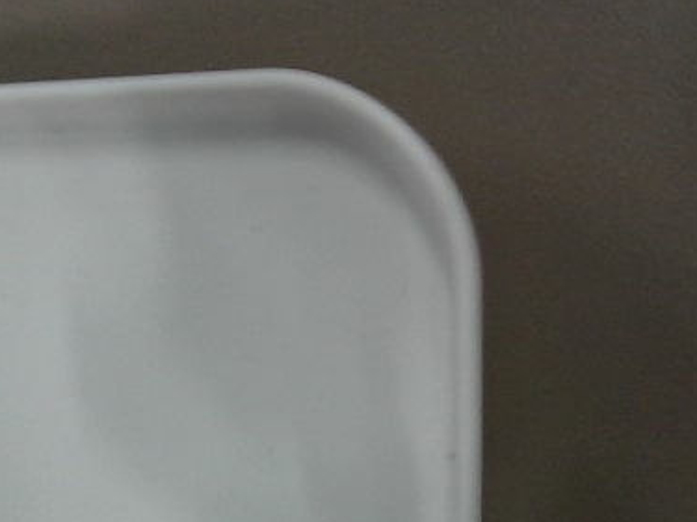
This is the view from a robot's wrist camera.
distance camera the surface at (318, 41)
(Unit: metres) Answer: approx. 0.174 m
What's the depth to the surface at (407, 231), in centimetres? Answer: approx. 16.6 cm
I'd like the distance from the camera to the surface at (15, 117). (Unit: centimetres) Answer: approx. 18.0 cm
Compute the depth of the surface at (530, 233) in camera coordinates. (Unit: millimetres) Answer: approx. 164 mm
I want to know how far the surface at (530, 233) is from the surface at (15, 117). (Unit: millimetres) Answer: approx. 106 mm
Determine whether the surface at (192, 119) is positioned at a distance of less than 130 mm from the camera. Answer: no
